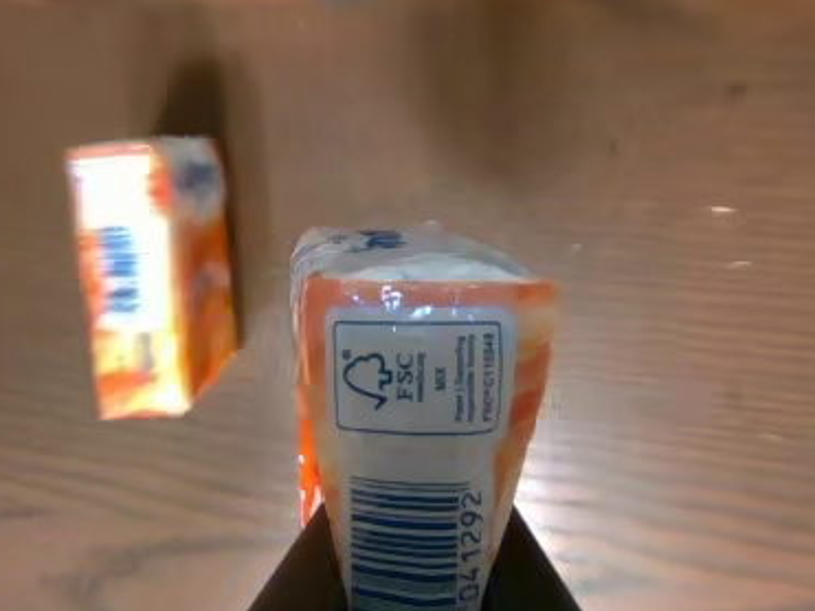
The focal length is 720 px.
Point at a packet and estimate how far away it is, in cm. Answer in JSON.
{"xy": [148, 181], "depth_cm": 18.2}
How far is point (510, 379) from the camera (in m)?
0.066
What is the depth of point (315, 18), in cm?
22.0
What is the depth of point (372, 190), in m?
0.229
